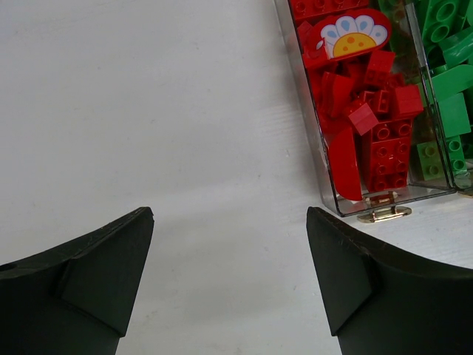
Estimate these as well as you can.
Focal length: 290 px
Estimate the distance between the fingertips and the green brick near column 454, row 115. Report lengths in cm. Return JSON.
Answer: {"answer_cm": 19.7}
